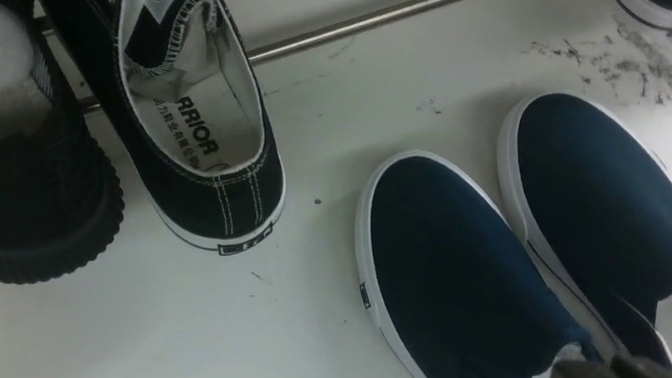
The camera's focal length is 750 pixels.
pixel x=481, y=100 distance to camera:
56 cm
pixel x=670, y=27 observed depth:
41 cm
pixel x=567, y=41 compared to pixel x=522, y=194, nearer:
pixel x=522, y=194
pixel x=331, y=351 distance from viewpoint:
46 cm
range to pixel x=569, y=169:
45 cm
pixel x=327, y=169 range from camera:
52 cm
measured distance pixel x=569, y=169 to pixel x=331, y=351:
18 cm
